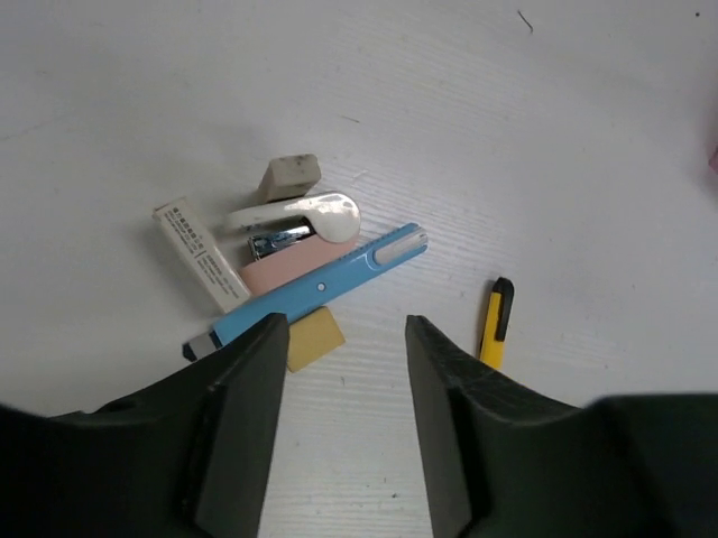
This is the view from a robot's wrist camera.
### For the white eraser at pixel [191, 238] to be kept by the crop, which half of the frame should be trimmed off, right or left?
Right.

### In the camera view, does sliding the white eraser away from the light blue pen-like cutter mean moving it right or left?
Left.

